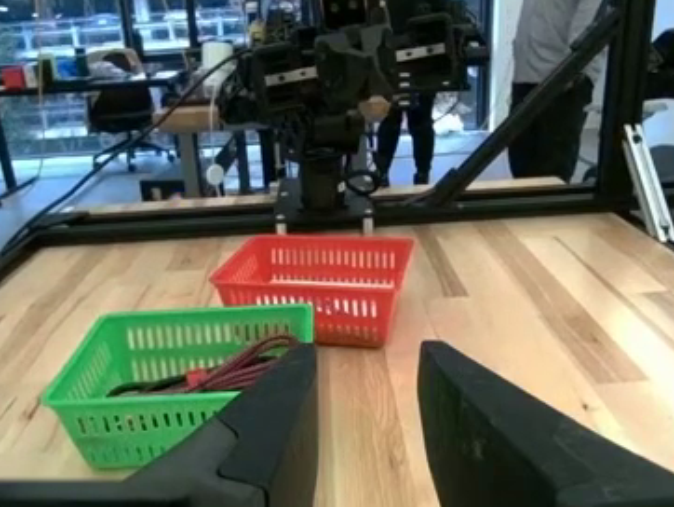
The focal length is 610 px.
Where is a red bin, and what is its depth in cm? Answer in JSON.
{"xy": [287, 258], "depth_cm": 59.4}
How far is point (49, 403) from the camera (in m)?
0.33
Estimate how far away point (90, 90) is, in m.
3.43
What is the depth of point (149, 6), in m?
3.89
